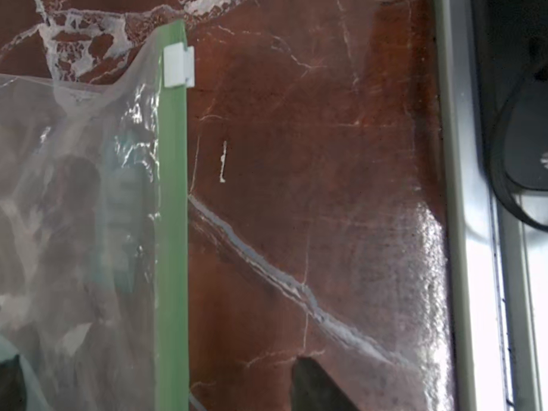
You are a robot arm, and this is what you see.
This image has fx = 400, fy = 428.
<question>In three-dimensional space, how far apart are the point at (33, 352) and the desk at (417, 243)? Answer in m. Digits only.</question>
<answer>0.169</answer>
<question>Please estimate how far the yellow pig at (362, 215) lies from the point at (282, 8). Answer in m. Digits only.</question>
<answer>can't see any yellow pig</answer>
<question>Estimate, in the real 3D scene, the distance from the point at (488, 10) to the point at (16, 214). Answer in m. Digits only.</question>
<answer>0.220</answer>
